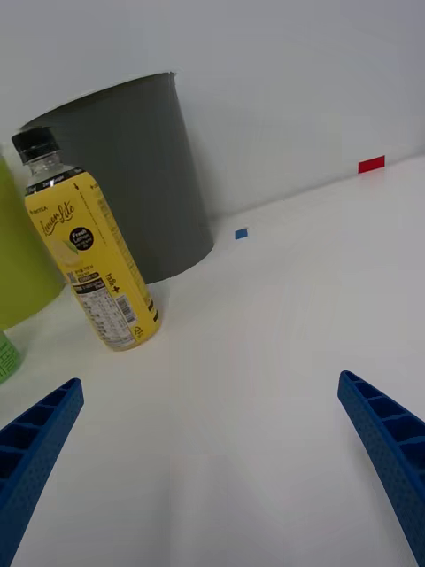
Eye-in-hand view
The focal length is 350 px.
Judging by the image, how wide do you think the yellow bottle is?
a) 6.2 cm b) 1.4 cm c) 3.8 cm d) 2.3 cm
a
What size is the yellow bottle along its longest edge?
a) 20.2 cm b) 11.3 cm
a
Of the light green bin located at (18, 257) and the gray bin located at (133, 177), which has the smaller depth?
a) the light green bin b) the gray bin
b
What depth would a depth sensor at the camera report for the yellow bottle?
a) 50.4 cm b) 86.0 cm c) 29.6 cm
c
